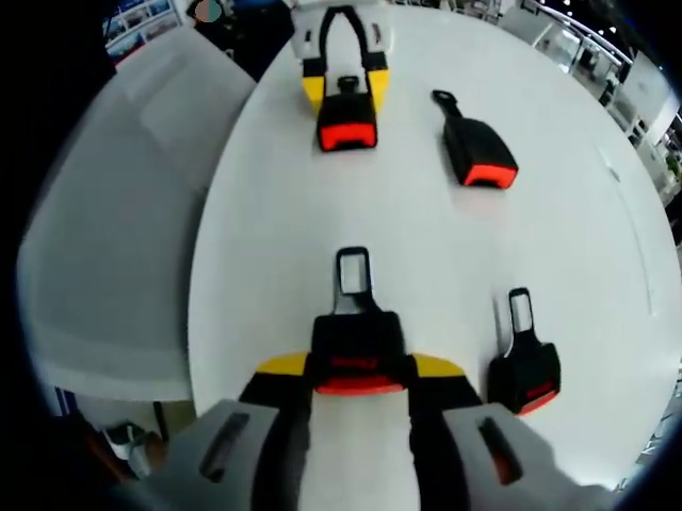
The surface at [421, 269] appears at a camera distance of 5.5 in.
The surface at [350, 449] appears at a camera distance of 4.1 in.
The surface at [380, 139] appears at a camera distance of 7.2 in.
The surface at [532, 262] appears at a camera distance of 5.2 in.
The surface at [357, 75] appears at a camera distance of 9.3 in.
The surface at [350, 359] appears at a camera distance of 4.1 in.
